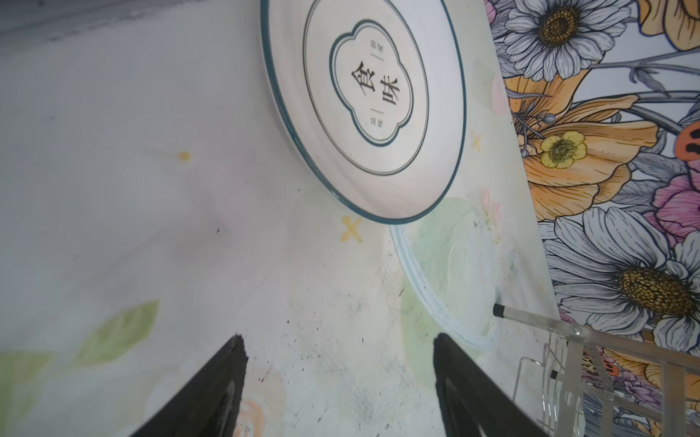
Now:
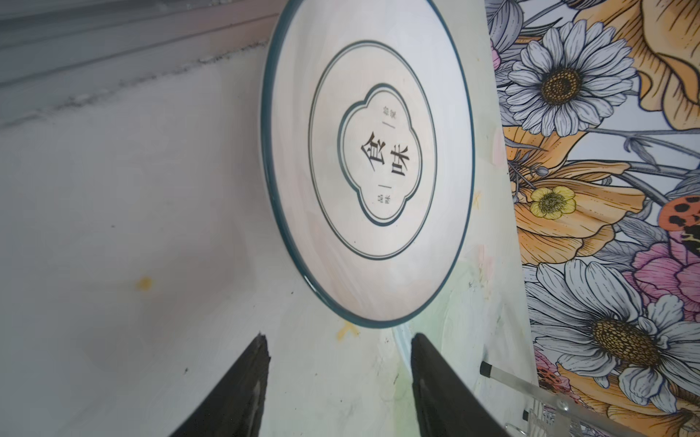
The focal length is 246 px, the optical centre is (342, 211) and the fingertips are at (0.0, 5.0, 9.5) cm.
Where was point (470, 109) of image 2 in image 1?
[457, 48]
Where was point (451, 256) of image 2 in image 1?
[447, 177]
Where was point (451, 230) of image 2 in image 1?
[445, 156]
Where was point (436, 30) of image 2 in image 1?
out of view
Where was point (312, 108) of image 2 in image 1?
[305, 33]
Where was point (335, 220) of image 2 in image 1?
[332, 132]
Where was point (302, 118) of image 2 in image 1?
[296, 40]
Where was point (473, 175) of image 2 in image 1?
[465, 109]
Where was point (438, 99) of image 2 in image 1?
[425, 37]
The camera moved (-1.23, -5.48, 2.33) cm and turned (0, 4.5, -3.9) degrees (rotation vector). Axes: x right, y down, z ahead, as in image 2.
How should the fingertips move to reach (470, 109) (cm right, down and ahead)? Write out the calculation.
Match in image 1: (457, 48)
Lens distortion: small
Corrected for the turn = (457, 48) rotated by (0, -4.5, 3.9) degrees = (445, 61)
Parallax in y = 61 - 109 = -48 px
Pixels from centre = 61 - 211 = -150 px
Depth = (focal length · move down - pixels from centre · move ahead) / parallax = (246 · (-5.48) - (-150) · 2.33) / (-48) = (-1348.08 - (-349.5)) / (-48) = -998.58 / (-48) = 20.8 cm
Right of the camera ≈ 10.8 cm
Down from the camera ≈ -8.1 cm
Offset = (right, down, depth) - fingertips = (10.8, -8.1, 20.8) - (0.0, 5.0, 9.5) = (10.8, -13.1, 11.3) cm
If I closed now, would that point be between the fingertips? no
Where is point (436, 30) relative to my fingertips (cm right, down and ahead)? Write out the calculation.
Match in image 1: out of view, so can't triangulate
Depth ≈ 18.0 cm
Right of the camera ≈ 6.9 cm
Down from the camera ≈ -12.5 cm
Offset = (right, down, depth) - fingertips = (6.9, -12.5, 18.0) - (0.0, 5.0, 9.5) = (6.9, -17.5, 8.5) cm
If I closed now, would that point be between the fingertips? no
